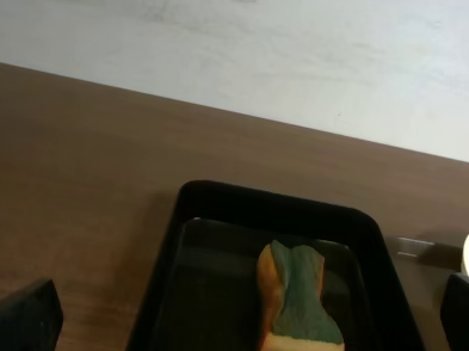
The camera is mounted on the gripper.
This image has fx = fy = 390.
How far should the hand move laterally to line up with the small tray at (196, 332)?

4.1 centimeters left

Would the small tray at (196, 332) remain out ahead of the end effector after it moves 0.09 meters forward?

yep

